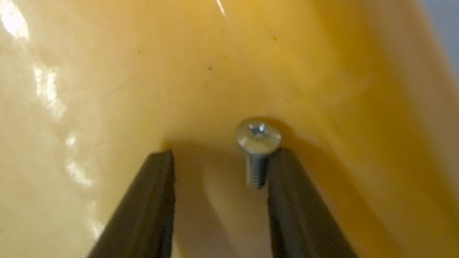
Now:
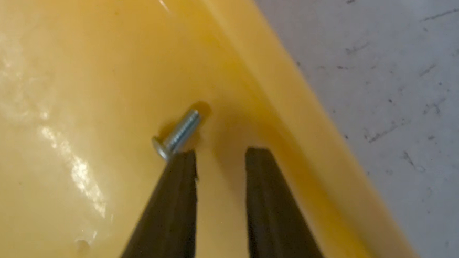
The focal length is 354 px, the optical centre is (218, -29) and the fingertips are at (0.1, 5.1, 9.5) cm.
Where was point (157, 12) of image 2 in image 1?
[251, 90]
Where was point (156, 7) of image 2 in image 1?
[251, 84]
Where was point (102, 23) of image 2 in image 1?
[190, 97]
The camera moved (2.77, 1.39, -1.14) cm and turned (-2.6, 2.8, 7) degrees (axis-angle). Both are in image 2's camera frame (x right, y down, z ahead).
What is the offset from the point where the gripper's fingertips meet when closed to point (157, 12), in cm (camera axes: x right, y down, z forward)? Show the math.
Same point in image 1: (251, 90)
Lens distortion: small
Without the rotation = (251, 90) rotated by (2.6, -2.8, -7) degrees = (246, 68)
Disparity in x = 246 - 157 = 89 px
Pixels from centre = 246 - 218 = 28 px
Depth = (focal length * move right - pixels from centre * move ahead) / disparity = (354 * 2.77 - 28 * (-1.14)) / 89 = (980.58 - (-31.92)) / 89 = 1012.5 / 89 = 11.4 cm
Right of the camera = (x - centre x) * depth / focal length = (157 - 218) * 11.4 / 354 = -2.0 cm
Down from the camera = (y - centre y) * depth / focal length = (12 - (-29)) * 11.4 / 354 = 1.3 cm
From the fingertips = (right, down, depth) - fingertips = (-2.0, 1.3, 11.4) - (0.1, 5.1, 9.5) = (-2.1, -3.8, 1.9) cm
Between the fingers? no
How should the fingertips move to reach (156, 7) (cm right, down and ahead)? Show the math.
Same point in image 1: (251, 84)
Lens distortion: small
Without the rotation = (251, 84) rotated by (2.6, -2.8, -7) degrees = (246, 62)
Disparity in x = 246 - 156 = 90 px
Pixels from centre = 246 - 218 = 28 px
Depth = (focal length * move right - pixels from centre * move ahead) / disparity = (354 * 2.77 - 28 * (-1.14)) / 90 = (980.58 - (-31.92)) / 90 = 1012.5 / 90 = 11.2 cm
Right of the camera = (x - centre x) * depth / focal length = (156 - 218) * 11.2 / 354 = -2.0 cm
Down from the camera = (y - centre y) * depth / focal length = (7 - (-29)) * 11.2 / 354 = 1.1 cm
From the fingertips = (right, down, depth) - fingertips = (-2.0, 1.1, 11.2) - (0.1, 5.1, 9.5) = (-2.1, -4.0, 1.7) cm
Between the fingers? no
